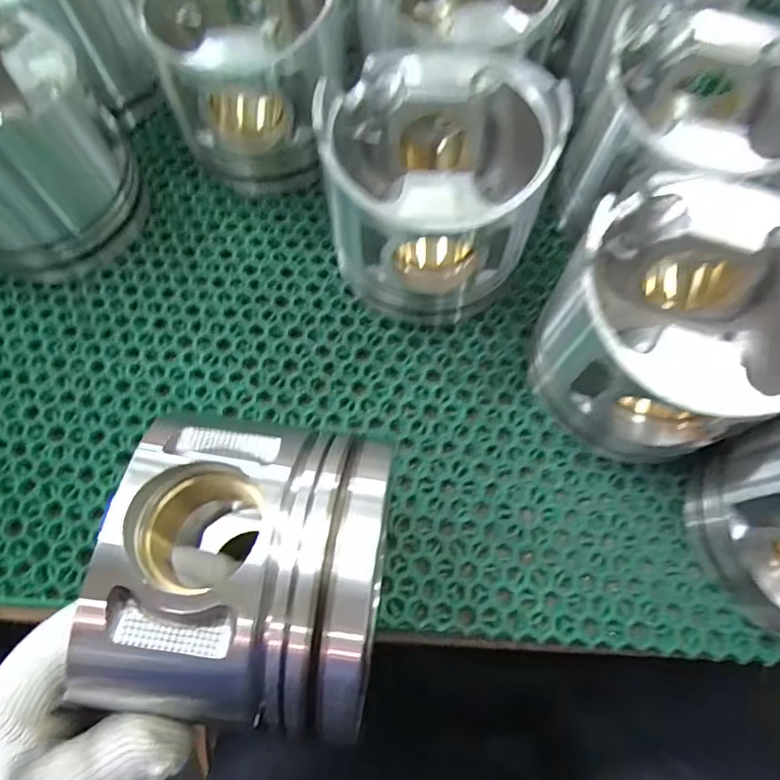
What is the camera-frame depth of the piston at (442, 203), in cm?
27.5
